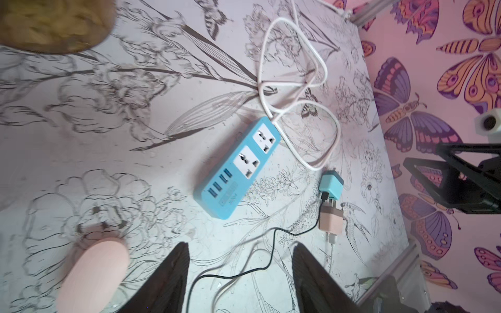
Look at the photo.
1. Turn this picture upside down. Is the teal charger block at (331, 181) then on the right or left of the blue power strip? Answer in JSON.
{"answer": "left"}
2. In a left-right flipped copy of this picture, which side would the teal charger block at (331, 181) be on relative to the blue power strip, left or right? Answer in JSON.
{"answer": "left"}
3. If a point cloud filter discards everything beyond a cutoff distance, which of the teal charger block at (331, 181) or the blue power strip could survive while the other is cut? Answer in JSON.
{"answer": "the blue power strip"}
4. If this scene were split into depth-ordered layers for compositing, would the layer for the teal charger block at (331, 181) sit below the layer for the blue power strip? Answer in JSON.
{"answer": "yes"}
